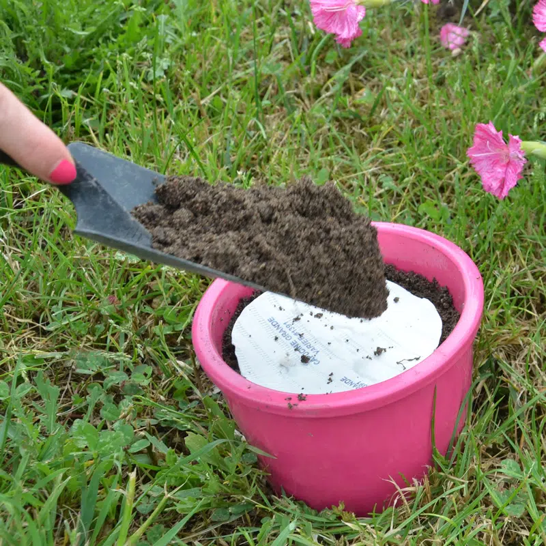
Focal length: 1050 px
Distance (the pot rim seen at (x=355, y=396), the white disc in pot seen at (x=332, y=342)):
69 millimeters
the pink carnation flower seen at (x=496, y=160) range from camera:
516 millimeters
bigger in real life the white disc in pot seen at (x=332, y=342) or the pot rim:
the pot rim
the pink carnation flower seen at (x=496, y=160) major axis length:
37 millimeters
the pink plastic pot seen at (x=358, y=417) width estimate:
125 millimeters
